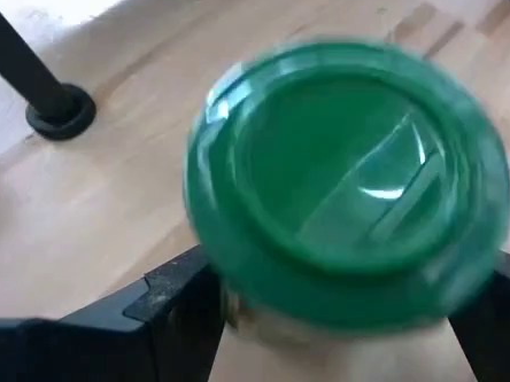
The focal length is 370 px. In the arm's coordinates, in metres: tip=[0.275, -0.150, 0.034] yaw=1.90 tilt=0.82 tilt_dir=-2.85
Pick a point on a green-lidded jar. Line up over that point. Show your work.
Green-lidded jar: pixel (348, 187)
Spot straight below the gripper: (328, 243)
Error right in the picture ≈ -0.001 m
Error up in the picture ≈ -0.003 m
Picture right, in the arm's axes = (cos(yaw), sin(yaw)) = (cos(1.90), sin(1.90)) = (-0.323, 0.946)
Picture up, in the arm's axes = (-sin(yaw), cos(yaw)) = (-0.946, -0.323)
Move = error right · picture right + error up · picture up = -0.001 · (-0.323, 0.946) + (-0.003) · (-0.946, -0.323) = (0.003, 0.000) m
Goal = tip + move = (0.275, -0.150) + (0.003, 0.000) = (0.278, -0.150) m
Length of the move = √(0.003² + 0.000²) = 0.003 m
Lined up before the move (within 0.02 m)? 0.003 < 0.02, so yes
